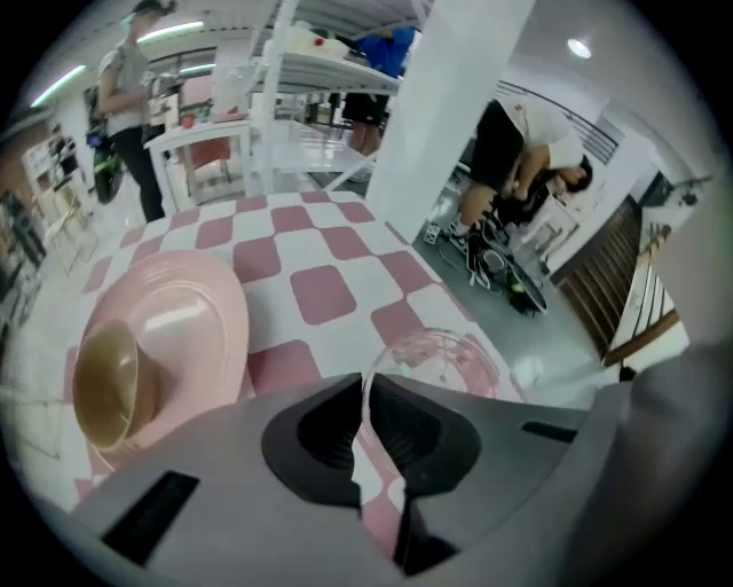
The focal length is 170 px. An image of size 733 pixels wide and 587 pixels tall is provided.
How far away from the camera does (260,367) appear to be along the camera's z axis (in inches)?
5.44

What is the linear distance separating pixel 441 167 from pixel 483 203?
1.736ft

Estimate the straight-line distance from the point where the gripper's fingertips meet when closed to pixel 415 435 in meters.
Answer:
0.05

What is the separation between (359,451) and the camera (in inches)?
4.75

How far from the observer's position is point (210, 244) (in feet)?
0.60

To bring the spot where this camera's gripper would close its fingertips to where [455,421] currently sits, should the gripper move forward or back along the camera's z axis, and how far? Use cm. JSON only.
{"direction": "back", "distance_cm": 5.2}

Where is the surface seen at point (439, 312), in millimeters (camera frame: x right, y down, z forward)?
(99, 28, 212)

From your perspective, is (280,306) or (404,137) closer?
(280,306)

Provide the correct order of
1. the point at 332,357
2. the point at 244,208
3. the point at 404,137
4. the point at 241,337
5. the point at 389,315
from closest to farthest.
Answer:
1. the point at 241,337
2. the point at 332,357
3. the point at 389,315
4. the point at 244,208
5. the point at 404,137

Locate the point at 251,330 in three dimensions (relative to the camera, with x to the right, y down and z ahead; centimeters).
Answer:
(-11.0, 4.0, 15.2)

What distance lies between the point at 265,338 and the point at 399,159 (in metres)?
0.73

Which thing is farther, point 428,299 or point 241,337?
point 428,299

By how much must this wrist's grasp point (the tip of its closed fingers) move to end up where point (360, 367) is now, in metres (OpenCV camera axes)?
(-0.011, 0.021, 0.049)

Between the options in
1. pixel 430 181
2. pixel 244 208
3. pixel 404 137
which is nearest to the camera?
pixel 244 208

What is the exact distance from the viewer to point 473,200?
36.22 inches

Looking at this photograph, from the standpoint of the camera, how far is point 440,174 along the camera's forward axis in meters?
0.63

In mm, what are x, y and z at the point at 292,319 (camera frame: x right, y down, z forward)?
(-71, 29, 167)

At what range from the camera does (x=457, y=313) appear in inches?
8.55

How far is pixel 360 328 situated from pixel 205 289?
175mm

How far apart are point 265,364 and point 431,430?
145 millimetres

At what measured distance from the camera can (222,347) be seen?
12.6 centimetres

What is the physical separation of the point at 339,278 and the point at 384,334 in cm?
8.3

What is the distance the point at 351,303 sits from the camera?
191 mm

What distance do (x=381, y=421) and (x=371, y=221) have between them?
0.856 feet

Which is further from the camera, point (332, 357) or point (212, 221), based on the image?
point (212, 221)

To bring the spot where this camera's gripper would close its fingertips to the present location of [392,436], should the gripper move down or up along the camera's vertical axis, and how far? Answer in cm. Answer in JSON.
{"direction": "down", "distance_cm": 2.6}

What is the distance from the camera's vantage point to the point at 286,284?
0.18 m
